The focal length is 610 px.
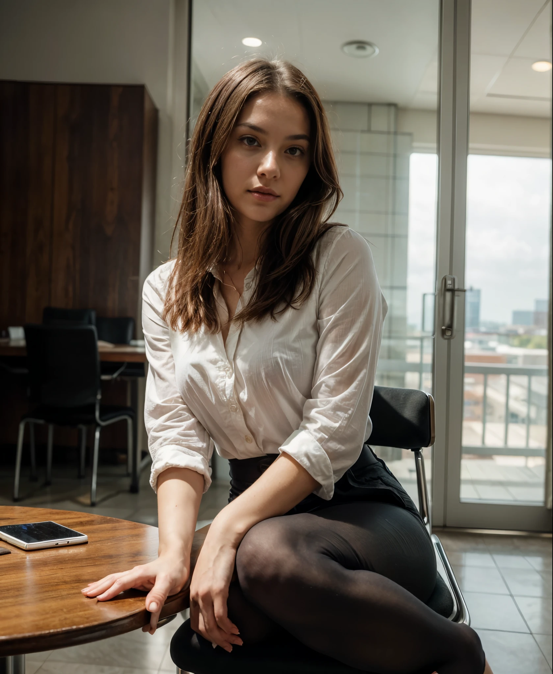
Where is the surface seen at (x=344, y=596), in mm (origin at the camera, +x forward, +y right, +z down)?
(765, 85, 326)

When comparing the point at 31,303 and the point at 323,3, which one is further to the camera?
the point at 31,303

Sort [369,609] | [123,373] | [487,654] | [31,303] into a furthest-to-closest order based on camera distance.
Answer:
[31,303], [123,373], [487,654], [369,609]

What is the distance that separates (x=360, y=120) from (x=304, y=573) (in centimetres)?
265

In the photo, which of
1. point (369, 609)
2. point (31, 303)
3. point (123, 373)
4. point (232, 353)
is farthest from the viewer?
point (31, 303)

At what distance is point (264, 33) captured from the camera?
303 centimetres

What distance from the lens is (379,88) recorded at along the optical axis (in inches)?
118

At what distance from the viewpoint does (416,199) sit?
118 inches

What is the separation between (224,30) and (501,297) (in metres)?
1.93

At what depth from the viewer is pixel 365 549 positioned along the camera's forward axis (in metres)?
0.86

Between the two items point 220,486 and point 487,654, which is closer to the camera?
point 487,654

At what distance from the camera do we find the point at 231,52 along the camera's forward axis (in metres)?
3.04

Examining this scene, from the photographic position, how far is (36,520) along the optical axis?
1.01 meters

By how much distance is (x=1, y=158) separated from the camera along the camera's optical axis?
14.0 feet

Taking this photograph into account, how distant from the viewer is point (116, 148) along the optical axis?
4184 mm

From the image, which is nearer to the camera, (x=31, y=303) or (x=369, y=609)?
(x=369, y=609)

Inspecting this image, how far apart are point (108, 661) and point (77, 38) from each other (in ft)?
13.5

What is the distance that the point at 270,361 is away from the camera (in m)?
1.04

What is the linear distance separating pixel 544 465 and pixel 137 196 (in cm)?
303

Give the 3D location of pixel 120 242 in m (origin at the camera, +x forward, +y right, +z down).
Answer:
(4.23, -1.08, -0.66)

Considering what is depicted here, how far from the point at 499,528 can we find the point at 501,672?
4.47 ft

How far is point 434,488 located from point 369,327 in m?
2.17

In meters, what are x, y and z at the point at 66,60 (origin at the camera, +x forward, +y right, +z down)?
(4.35, -1.50, -1.98)
